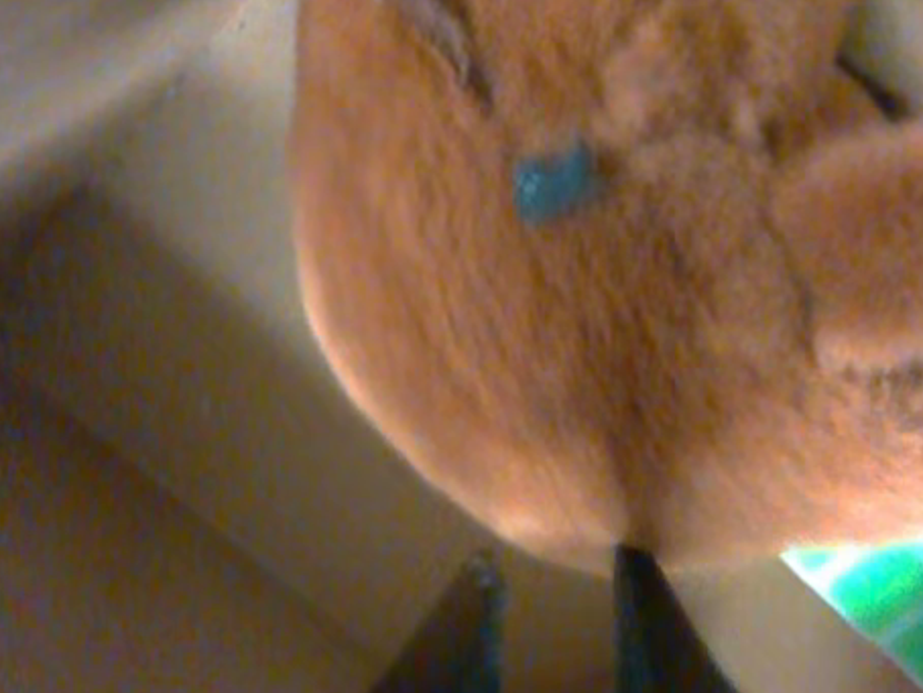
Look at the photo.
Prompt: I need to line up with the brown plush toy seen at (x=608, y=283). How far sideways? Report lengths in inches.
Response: 0.3 to the right

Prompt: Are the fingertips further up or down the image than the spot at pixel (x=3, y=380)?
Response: down

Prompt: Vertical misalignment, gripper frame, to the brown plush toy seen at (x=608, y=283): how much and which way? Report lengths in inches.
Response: 1.8 up

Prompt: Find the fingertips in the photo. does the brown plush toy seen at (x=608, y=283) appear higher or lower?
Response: higher

